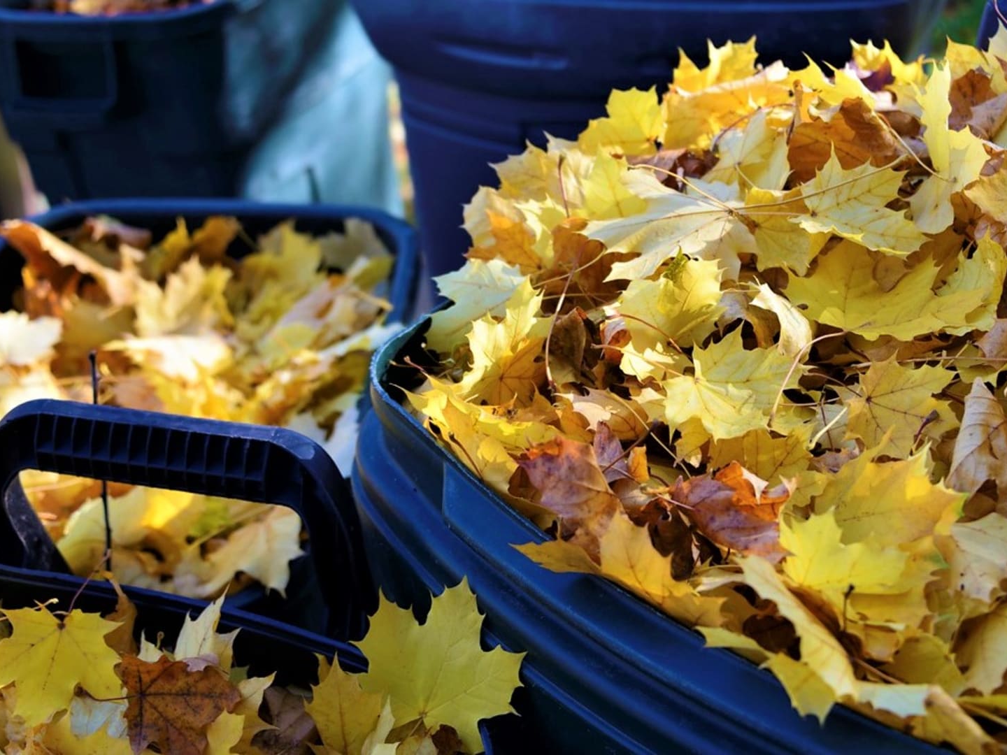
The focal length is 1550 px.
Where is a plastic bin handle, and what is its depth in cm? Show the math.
Pixel: (63, 105)
Edges: (4, 98), (118, 87)
Span in the image = √((118 − 4)² + (98 − 87)²) = 115 px
Physical span ≈ 13.3 cm
Depth = focal length × physical span ÷ span in the image = 1550 × 13.3 ÷ 115 = 179.3 cm
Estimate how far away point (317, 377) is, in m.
1.43
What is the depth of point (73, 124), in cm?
181.0
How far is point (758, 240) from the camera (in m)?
0.96
